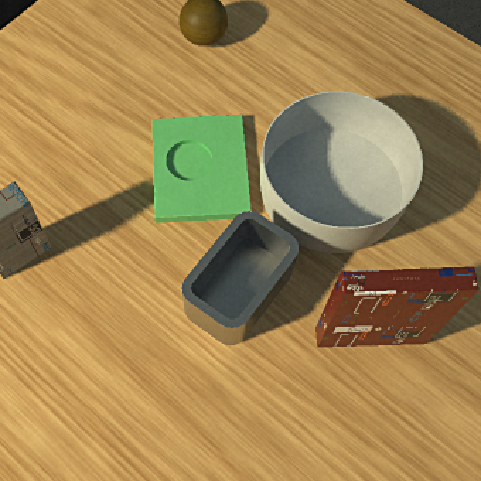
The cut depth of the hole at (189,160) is 5 mm.
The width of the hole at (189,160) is 35 mm.
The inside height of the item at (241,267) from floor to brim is 33 mm.
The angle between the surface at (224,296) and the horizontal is 0 degrees.
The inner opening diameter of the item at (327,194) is 108 mm.
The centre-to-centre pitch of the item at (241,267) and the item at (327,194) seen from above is 106 mm.
